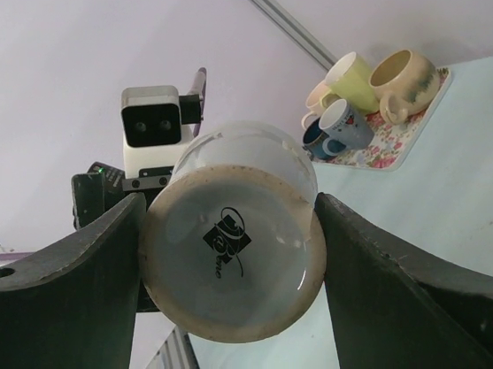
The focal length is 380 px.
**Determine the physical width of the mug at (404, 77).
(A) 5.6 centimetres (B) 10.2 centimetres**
B

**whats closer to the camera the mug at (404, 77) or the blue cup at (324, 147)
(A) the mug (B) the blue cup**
A

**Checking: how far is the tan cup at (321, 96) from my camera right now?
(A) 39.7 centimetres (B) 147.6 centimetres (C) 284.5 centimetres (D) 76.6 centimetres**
D

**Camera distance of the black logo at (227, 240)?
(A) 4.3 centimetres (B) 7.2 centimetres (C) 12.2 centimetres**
C

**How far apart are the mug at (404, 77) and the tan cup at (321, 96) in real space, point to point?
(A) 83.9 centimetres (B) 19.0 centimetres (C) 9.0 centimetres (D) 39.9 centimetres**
B

